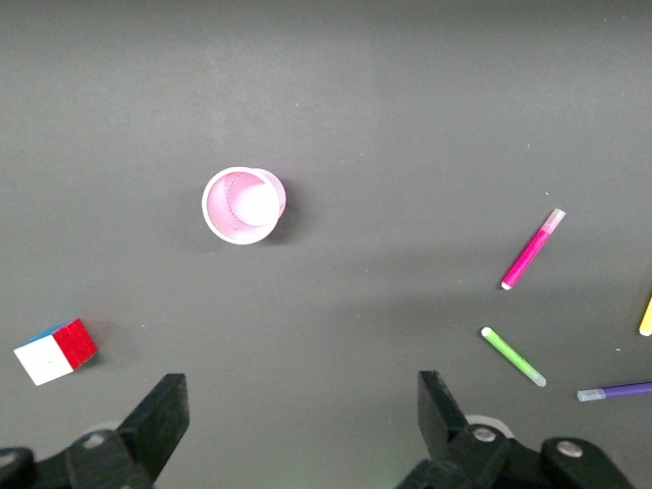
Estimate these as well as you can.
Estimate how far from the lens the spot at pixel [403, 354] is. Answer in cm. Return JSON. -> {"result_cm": 60.1}
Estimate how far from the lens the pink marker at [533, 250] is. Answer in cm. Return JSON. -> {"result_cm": 55.6}
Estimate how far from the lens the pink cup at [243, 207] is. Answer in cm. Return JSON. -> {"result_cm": 54.5}
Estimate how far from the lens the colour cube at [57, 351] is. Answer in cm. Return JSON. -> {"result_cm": 54.0}
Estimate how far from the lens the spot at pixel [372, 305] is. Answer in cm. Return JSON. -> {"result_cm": 58.4}
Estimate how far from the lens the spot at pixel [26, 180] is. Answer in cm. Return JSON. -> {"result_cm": 54.6}
